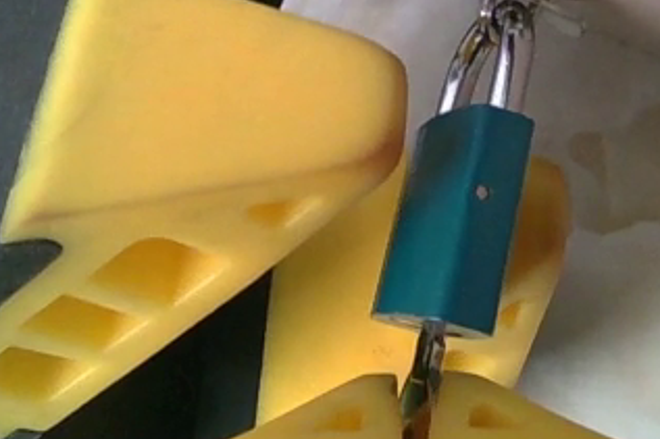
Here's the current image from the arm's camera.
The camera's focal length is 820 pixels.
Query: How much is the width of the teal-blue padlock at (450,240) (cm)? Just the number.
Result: 1.3
